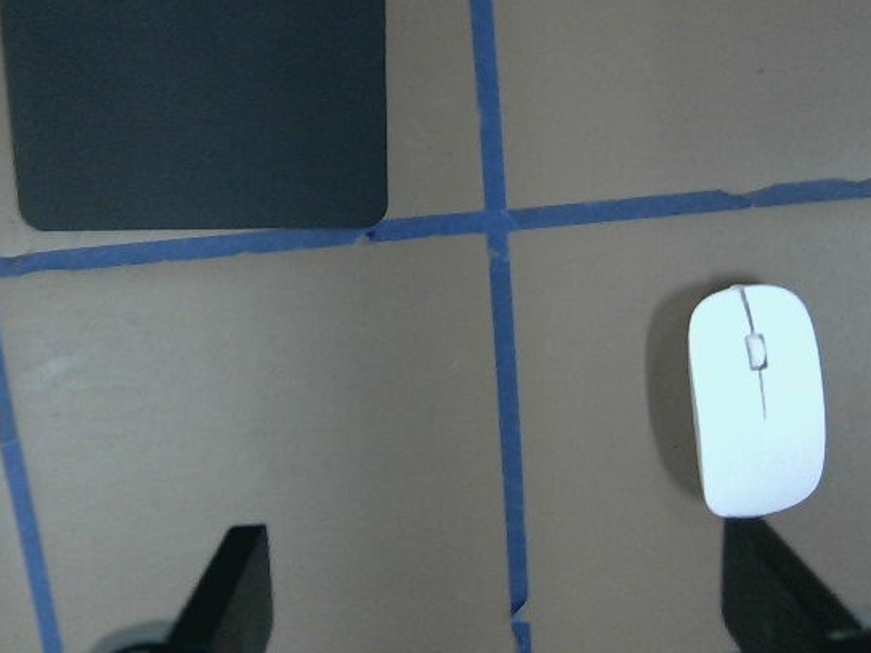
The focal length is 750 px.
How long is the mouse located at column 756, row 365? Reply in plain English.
Based on the photo, the length of the mouse located at column 756, row 365 is estimated at 4.1 in.
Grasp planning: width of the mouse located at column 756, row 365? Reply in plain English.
Measured across, the mouse located at column 756, row 365 comes to 2.3 in.
